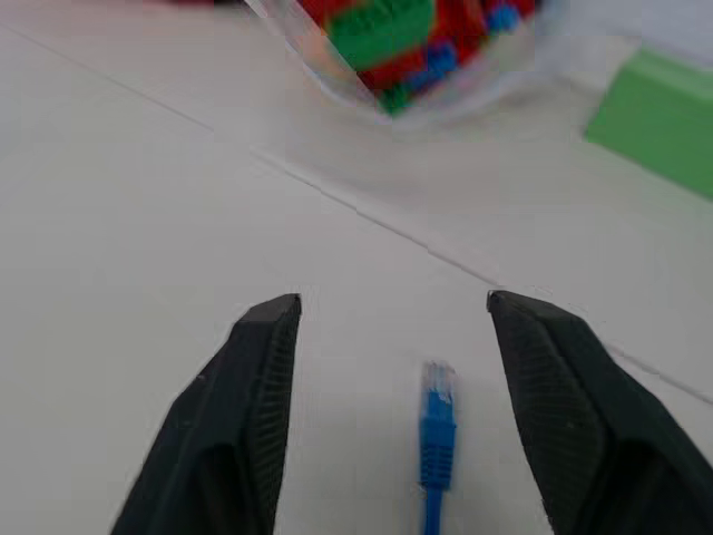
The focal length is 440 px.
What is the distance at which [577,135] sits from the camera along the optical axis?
0.988 ft

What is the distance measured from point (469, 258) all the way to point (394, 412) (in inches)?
3.65

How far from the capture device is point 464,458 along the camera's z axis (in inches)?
5.55

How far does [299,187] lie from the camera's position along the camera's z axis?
0.750ft

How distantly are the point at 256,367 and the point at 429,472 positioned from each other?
3.65 inches

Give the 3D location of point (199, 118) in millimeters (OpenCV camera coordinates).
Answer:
(-89, -88, 259)

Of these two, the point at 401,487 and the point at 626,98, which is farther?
the point at 626,98

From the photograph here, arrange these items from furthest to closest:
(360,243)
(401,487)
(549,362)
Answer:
(360,243), (401,487), (549,362)

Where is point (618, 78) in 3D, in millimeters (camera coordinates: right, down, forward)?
(156, -110, 252)

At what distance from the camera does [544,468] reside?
0.073 metres

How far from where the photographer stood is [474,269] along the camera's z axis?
20.5 cm

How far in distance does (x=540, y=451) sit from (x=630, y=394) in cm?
2.0

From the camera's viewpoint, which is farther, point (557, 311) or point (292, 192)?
point (292, 192)

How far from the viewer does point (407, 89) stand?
275 mm

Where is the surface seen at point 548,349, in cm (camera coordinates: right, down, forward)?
(3.2, 1.3, 7.1)

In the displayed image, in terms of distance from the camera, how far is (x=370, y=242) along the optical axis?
8.22 inches

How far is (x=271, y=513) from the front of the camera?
0.071 metres

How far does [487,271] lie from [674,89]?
0.509 feet

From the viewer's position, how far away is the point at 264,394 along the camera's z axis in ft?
0.217

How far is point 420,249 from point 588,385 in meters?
0.149

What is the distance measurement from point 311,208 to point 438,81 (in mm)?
126

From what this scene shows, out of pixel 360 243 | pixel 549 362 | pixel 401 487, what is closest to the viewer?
pixel 549 362

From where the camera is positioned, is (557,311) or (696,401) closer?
(557,311)
